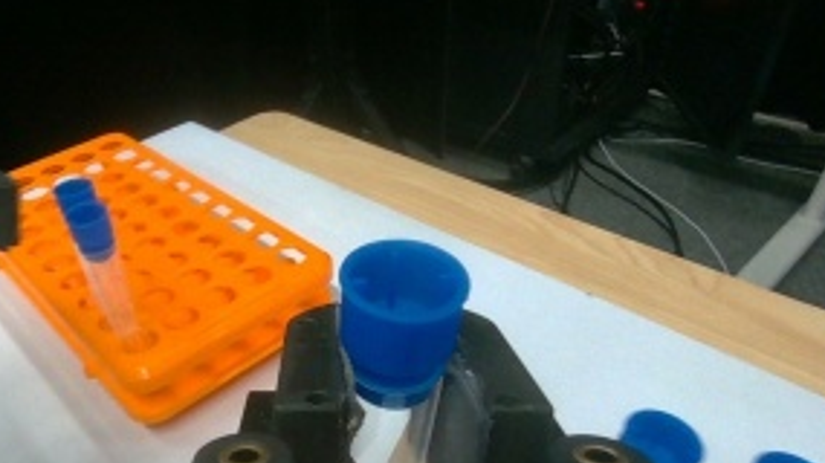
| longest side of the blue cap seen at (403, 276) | 0.8 in |
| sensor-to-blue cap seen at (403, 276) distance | 2.9 in |
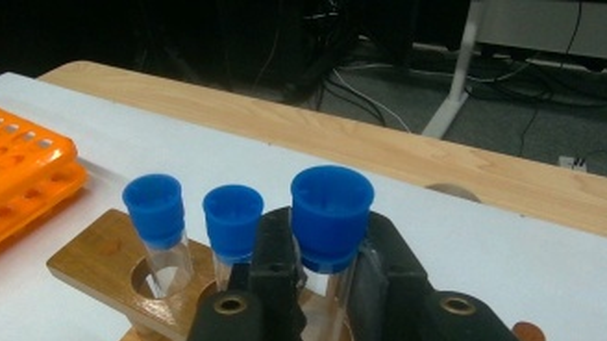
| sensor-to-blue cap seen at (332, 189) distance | 3.0 in |
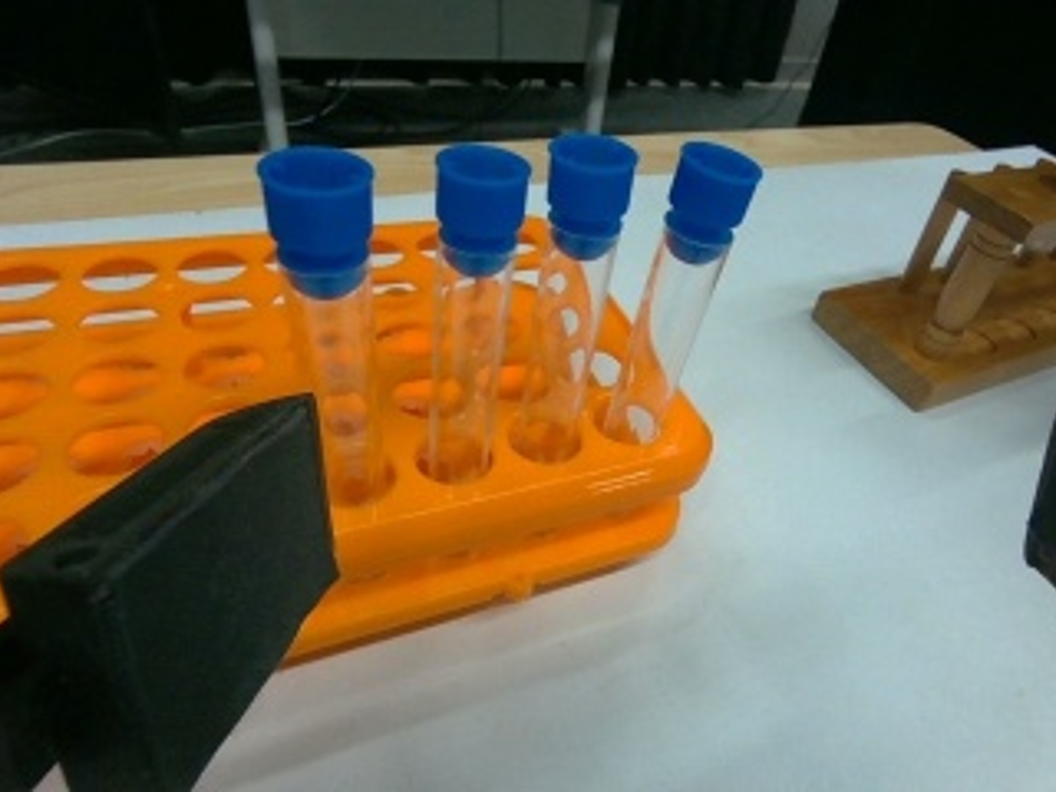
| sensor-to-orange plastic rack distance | 6.9 in |
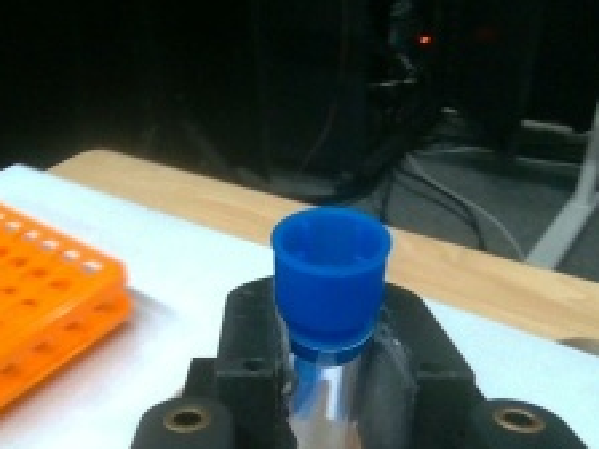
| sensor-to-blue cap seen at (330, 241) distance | 2.8 in |
